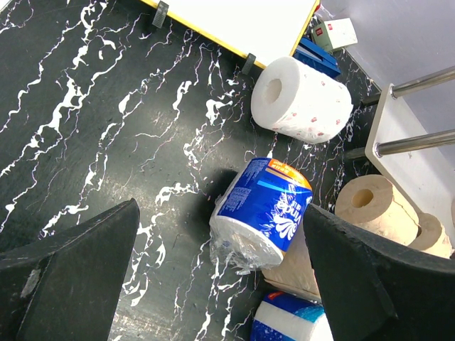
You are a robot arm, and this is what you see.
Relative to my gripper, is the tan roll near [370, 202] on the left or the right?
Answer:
Right, no doubt.
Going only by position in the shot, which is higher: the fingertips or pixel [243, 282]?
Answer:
In the shot, the fingertips appear higher than pixel [243, 282].
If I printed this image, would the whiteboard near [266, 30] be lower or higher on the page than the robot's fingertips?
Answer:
In the image, the whiteboard near [266, 30] appears higher than the robot's fingertips.
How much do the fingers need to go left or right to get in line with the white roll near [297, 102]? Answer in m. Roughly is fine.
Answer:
Just about 0.10 m right.
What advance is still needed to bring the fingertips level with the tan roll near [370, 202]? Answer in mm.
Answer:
191 mm in the pointing direction.
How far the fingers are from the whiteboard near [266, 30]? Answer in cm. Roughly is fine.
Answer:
Roughly 37 cm.
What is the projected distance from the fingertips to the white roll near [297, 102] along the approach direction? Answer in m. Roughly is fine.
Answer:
About 0.24 m, forward only.
